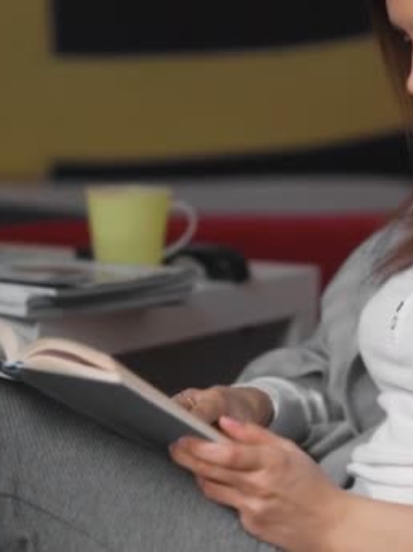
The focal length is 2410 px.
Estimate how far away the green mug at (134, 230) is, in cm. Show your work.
Edges: (88, 225), (197, 225)
Actual size ≈ 14.2 cm
Size in pixels = 197 - 88 = 109 px
Depth = focal length * actual size / size in pixels = 2410 * 14.2 / 109 = 314.0 cm
